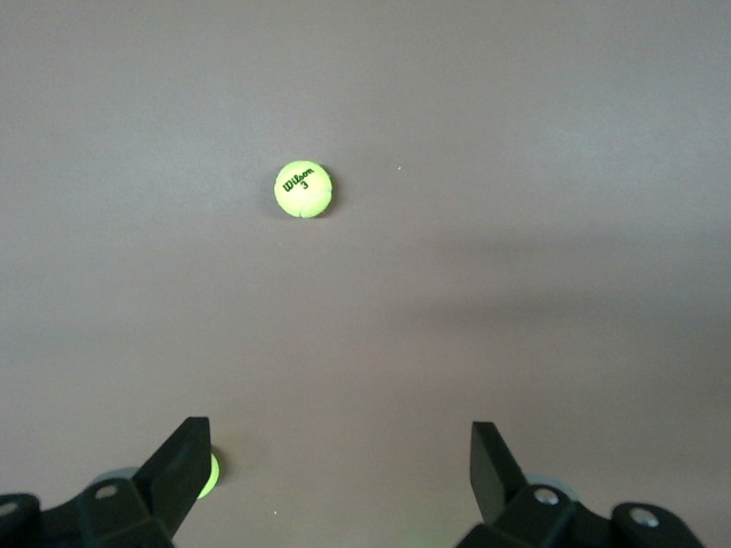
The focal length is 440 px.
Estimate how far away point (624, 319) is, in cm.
60.3
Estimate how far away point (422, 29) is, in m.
0.539
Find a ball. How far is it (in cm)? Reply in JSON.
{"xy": [303, 188], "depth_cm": 51.1}
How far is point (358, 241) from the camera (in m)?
0.584
